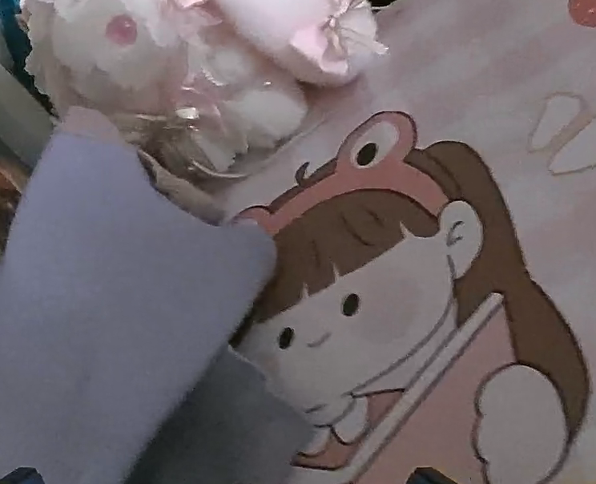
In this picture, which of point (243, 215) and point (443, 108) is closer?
point (443, 108)

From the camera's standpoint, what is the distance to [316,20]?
31.2 cm

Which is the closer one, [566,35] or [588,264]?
[588,264]

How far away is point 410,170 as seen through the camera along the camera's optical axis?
27.5cm

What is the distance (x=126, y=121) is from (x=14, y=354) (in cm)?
17.3

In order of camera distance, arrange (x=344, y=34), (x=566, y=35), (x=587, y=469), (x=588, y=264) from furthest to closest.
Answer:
1. (x=344, y=34)
2. (x=566, y=35)
3. (x=588, y=264)
4. (x=587, y=469)

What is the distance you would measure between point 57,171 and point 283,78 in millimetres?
136

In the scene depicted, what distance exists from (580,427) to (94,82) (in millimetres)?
313

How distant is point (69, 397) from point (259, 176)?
0.175 metres

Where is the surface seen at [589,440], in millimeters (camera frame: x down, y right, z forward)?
(55, 90, 158)

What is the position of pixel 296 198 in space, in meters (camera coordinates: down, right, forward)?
(-0.024, 0.000, 0.323)

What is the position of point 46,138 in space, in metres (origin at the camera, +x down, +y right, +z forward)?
(-0.086, -0.192, 0.433)

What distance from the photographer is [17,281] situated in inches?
10.44

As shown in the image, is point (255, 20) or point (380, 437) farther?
point (255, 20)

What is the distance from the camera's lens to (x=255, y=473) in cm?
22.5

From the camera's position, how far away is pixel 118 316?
0.849 ft

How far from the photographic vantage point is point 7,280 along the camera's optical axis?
0.874 ft

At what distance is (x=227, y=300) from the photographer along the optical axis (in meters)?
0.266

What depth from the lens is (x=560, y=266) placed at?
0.645 ft

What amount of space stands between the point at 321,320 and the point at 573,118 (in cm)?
14.0

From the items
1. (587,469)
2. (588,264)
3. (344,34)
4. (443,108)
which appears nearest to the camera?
(587,469)

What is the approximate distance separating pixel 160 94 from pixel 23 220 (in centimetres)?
11.1

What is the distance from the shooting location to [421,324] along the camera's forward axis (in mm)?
225
